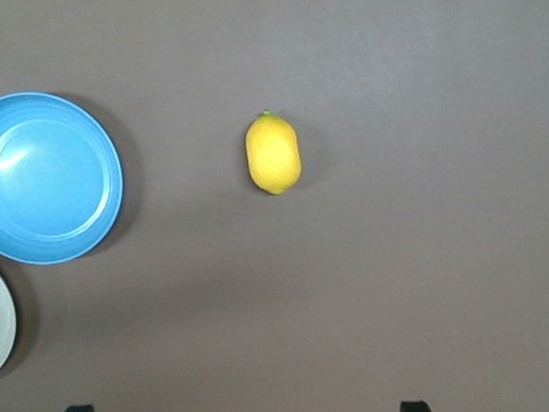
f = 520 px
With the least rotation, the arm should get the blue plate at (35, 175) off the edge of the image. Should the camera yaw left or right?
Right.
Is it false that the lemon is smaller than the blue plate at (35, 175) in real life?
No.
